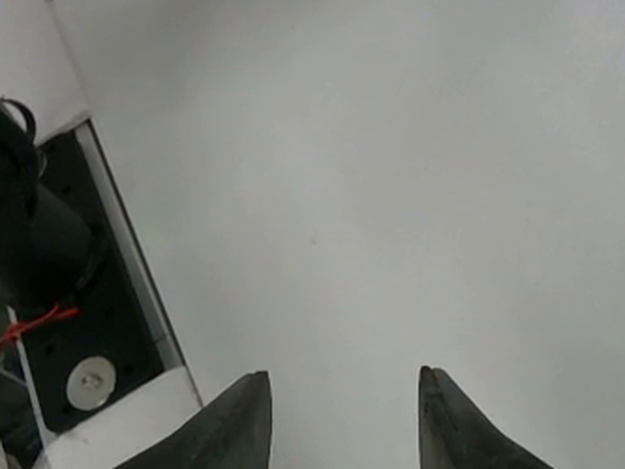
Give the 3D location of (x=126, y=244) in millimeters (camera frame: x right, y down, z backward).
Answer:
(-108, 7, -444)

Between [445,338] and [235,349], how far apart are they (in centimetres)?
11.0

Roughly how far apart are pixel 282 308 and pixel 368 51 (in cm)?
16.5

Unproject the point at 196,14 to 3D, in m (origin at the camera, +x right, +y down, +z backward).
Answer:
(-0.077, -0.147, -0.518)

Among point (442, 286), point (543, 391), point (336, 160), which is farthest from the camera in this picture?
point (336, 160)

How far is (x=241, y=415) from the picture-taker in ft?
0.376

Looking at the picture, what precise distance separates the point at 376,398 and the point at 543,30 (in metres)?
0.220

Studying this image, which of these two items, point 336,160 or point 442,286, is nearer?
point 442,286

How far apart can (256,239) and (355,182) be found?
62 mm

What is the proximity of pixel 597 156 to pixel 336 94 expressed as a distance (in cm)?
15.5

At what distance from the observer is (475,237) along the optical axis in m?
0.361

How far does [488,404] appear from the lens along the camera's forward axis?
319mm

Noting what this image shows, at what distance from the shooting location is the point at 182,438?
0.348ft

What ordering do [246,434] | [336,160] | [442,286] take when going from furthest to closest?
[336,160]
[442,286]
[246,434]

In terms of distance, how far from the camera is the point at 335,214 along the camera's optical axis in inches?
15.67

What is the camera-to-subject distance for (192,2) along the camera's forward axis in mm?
525

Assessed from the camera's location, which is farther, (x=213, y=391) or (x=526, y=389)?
(x=213, y=391)

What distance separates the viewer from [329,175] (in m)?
0.412

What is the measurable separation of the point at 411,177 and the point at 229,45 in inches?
6.72

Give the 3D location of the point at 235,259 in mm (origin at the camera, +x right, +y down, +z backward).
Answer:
(-41, 14, -409)

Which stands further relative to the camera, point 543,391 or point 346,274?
point 346,274

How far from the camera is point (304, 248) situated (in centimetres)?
39.5

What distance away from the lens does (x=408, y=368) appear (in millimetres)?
342
